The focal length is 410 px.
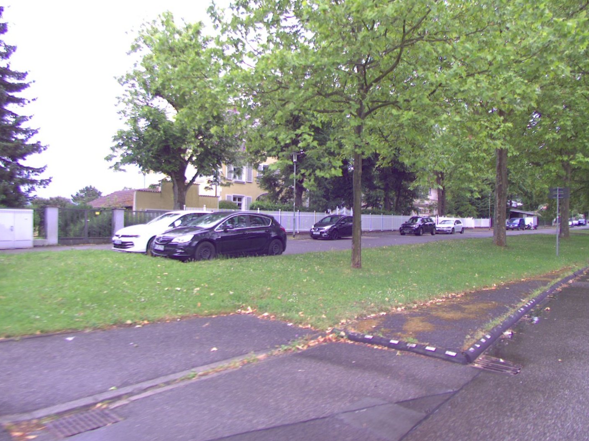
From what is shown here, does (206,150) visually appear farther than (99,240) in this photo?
Yes

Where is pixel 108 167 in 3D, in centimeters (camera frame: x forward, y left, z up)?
(2304, 1024, 280)

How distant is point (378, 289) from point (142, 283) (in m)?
4.62

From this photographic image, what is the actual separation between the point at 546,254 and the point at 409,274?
1013 cm

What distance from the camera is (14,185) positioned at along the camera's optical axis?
17.4 metres

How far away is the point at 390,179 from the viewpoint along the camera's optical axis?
41022 millimetres

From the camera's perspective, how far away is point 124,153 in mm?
23536

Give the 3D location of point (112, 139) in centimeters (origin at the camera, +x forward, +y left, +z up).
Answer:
(2240, 974, 420)

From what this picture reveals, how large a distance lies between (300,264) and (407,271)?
281 cm

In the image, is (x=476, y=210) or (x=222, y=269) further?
(x=476, y=210)

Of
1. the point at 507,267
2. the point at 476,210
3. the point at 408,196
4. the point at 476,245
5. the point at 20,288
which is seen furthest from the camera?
the point at 476,210

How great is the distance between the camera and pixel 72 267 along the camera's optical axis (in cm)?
944

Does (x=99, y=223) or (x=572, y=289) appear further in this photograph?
(x=99, y=223)

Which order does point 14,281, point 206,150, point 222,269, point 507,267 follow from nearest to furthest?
point 14,281, point 222,269, point 507,267, point 206,150

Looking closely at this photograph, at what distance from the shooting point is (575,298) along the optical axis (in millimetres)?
8452

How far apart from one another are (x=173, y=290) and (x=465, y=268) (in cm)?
794

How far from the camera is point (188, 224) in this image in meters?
12.7

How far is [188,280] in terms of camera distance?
844 centimetres

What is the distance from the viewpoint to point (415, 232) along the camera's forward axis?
33446 millimetres

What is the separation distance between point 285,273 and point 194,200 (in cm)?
2100

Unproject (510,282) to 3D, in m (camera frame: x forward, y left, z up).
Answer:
(10.10, -5.34, -1.49)

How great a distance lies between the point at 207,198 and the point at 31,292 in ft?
76.4

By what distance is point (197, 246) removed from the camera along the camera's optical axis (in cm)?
1124
